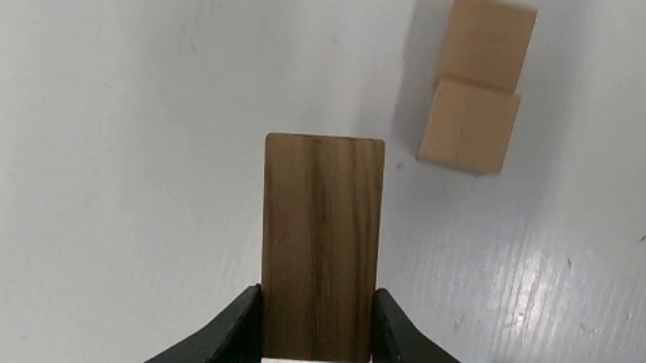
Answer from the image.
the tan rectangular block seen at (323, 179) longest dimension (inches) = 2.4
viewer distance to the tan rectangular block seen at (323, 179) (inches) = 5.5
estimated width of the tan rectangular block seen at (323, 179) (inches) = 1.2
